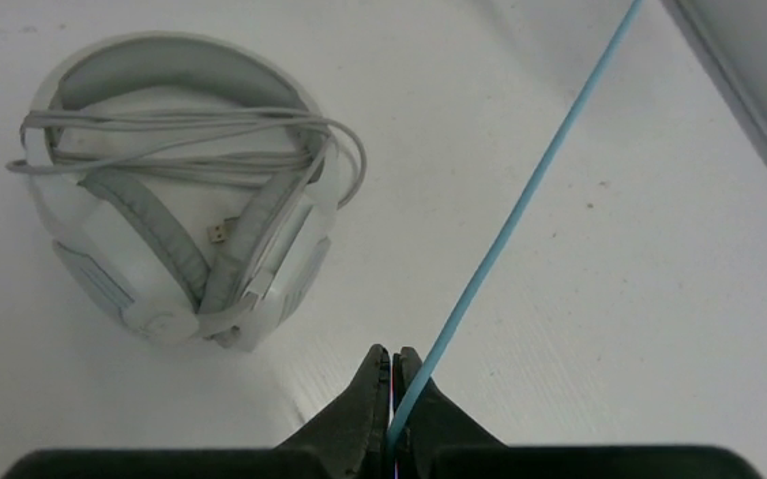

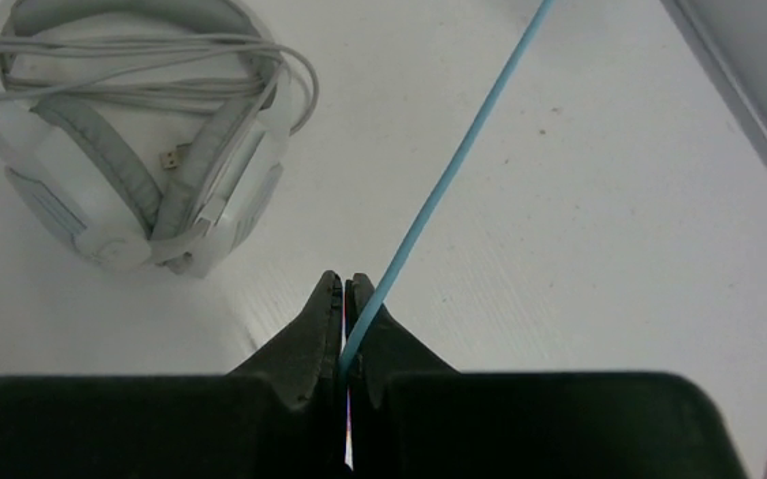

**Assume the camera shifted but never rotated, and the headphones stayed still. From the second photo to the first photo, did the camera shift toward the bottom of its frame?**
No

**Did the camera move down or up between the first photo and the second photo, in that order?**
Down

